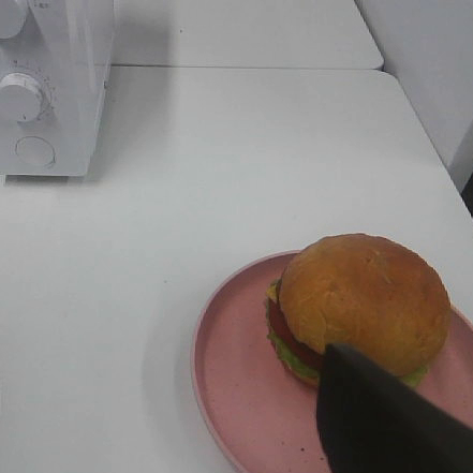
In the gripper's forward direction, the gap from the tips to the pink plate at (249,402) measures 194 millimetres.
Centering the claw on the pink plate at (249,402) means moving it 61 millimetres right and 159 millimetres down.
